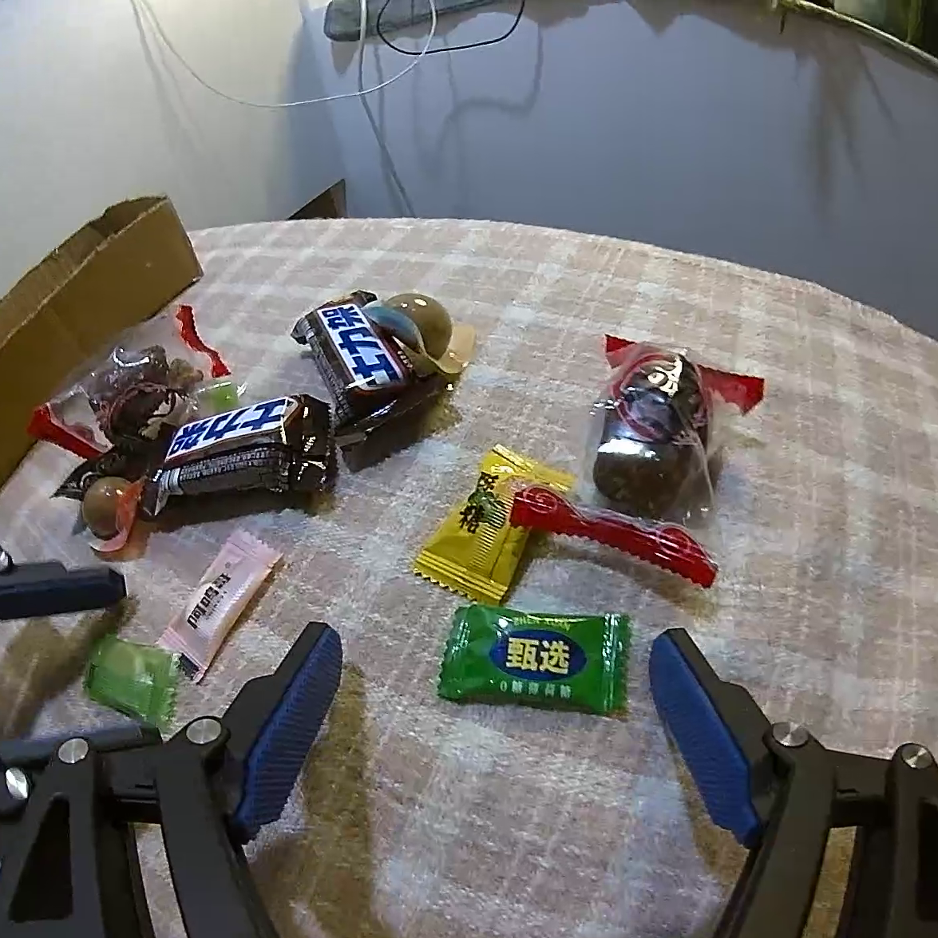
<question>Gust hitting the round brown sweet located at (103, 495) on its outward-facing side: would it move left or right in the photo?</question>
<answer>right</answer>
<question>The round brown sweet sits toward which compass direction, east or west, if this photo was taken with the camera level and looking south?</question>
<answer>east</answer>
